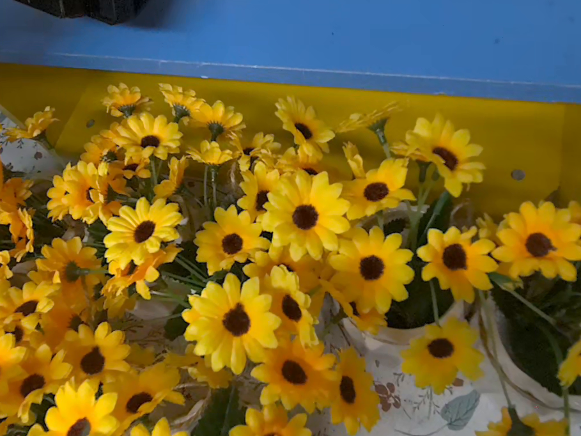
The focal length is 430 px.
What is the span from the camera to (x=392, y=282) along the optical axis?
0.652 ft

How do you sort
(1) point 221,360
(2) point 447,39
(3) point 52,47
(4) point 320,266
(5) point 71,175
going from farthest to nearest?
1. (3) point 52,47
2. (5) point 71,175
3. (2) point 447,39
4. (4) point 320,266
5. (1) point 221,360

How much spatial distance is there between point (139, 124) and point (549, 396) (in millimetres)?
264

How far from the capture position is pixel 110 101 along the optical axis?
0.326 metres

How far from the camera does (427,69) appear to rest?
0.236 meters

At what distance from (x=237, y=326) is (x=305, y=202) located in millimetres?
60

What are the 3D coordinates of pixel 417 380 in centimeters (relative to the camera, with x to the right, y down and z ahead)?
(5.9, 7.0, 19.3)

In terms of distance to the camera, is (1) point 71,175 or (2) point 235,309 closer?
(2) point 235,309

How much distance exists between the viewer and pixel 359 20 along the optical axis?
264 millimetres

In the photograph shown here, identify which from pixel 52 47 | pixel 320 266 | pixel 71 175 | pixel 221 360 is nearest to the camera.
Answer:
pixel 221 360

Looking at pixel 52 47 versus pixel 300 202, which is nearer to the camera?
pixel 300 202

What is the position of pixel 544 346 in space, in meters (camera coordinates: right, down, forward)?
(0.134, 0.064, 0.218)

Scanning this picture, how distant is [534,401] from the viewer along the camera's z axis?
8.54 inches

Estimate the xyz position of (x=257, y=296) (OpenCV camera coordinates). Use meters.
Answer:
(-0.014, 0.032, 0.185)

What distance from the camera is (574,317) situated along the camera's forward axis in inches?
8.26

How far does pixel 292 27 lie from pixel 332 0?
31 mm

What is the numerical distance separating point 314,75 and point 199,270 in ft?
0.428

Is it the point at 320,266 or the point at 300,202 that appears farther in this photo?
the point at 320,266

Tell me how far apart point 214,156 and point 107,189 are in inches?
2.54

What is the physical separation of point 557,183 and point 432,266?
0.643 feet

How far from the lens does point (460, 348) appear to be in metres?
0.189

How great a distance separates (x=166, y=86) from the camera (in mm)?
293

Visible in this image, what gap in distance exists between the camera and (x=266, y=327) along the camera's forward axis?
0.607ft
